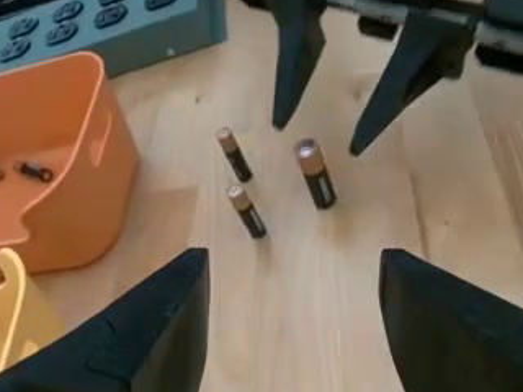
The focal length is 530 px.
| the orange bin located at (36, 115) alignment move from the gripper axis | Left: 18.0 centimeters, down: 3.4 centimeters. |
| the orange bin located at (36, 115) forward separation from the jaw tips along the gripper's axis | 30.9 centimeters. |
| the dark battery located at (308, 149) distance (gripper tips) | 18.2 centimeters. |
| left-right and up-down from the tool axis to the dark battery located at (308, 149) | Right: 1.9 centimeters, down: 2.4 centimeters. |
